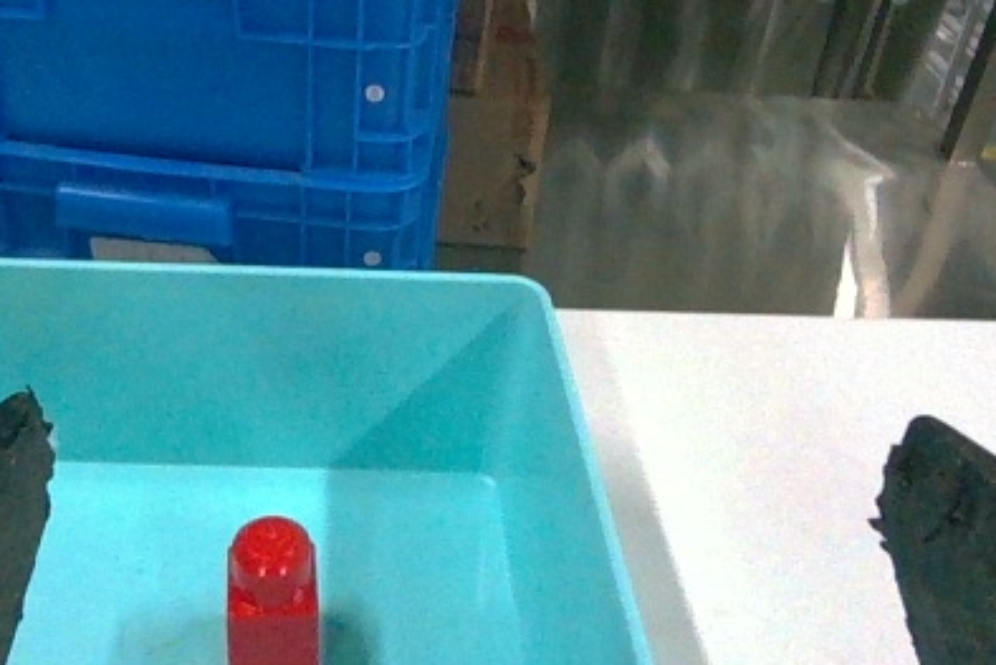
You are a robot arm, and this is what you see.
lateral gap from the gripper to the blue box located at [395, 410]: 0.5 centimetres left
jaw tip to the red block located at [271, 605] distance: 26.0 centimetres
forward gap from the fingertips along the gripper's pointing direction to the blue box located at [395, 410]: 24.7 centimetres
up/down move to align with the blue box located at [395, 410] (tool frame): 21.6 centimetres down
